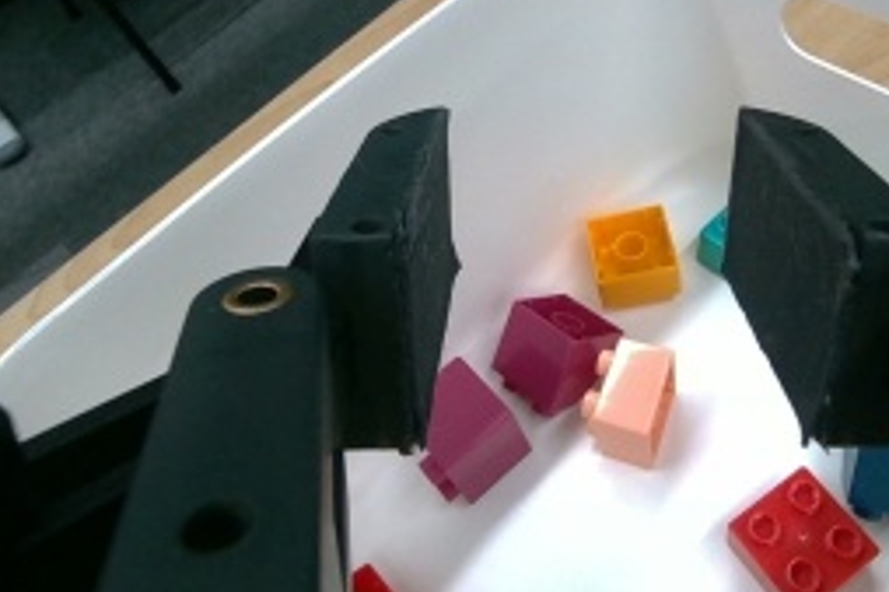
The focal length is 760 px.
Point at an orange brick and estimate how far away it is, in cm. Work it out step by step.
Pixel: (635, 253)
Edge pixels: (623, 210), (641, 302)
Span in the image = √((641 − 623)² + (302 − 210)²) = 94 px
Real span ≈ 3.8 cm
Depth = focal length × real span / span in the image = 760 × 3.8 / 94 = 30.7 cm
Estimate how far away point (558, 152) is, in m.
0.276
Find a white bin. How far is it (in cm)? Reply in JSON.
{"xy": [628, 26], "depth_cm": 26.3}
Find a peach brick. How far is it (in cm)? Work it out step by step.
Pixel: (635, 401)
Edge pixels: (614, 457), (642, 344)
Span in the image = √((642 − 614)² + (457 − 344)²) = 116 px
Real span ≈ 4.0 cm
Depth = focal length × real span / span in the image = 760 × 4.0 / 116 = 26.2 cm
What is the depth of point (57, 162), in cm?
145.3
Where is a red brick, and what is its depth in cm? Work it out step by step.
Pixel: (803, 537)
Edge pixels: (759, 576), (842, 507)
Span in the image = √((842 − 759)² + (576 − 507)²) = 108 px
Real span ≈ 3.3 cm
Depth = focal length × real span / span in the image = 760 × 3.3 / 108 = 23.2 cm
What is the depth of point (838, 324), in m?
0.080
